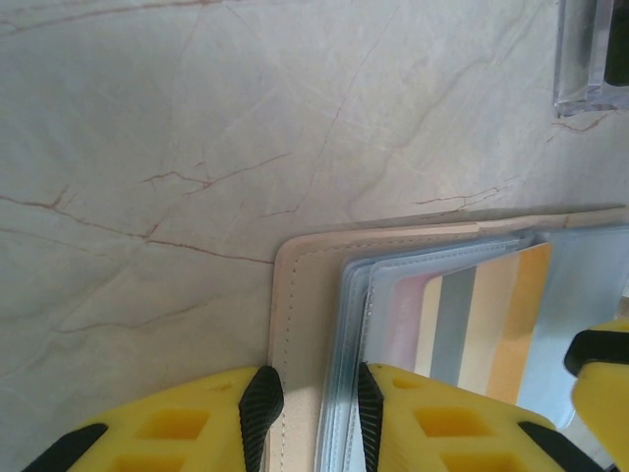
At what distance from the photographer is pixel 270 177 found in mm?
75

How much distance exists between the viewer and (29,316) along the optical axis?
2.47 inches

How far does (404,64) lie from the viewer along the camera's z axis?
0.267 feet

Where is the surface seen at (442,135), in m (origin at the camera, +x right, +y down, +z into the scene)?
(0.032, -0.025, 0.093)

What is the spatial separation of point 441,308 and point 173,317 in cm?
7.2

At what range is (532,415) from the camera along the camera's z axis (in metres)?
0.064

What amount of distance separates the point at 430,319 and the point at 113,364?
79mm

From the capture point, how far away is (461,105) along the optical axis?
9.3 cm

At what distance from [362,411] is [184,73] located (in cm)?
7.9

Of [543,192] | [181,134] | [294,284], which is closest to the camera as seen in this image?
[181,134]

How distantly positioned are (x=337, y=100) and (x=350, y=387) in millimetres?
70

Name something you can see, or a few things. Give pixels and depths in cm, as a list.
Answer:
- open card holder (294, 315): 8.8 cm

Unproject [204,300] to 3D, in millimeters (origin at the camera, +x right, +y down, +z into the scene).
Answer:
(-21, 13, 77)

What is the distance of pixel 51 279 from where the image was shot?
0.062 meters

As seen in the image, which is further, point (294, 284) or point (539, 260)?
point (539, 260)

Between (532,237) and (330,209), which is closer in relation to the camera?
(330,209)

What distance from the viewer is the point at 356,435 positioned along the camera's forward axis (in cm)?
10.6

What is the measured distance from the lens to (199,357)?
8.1cm
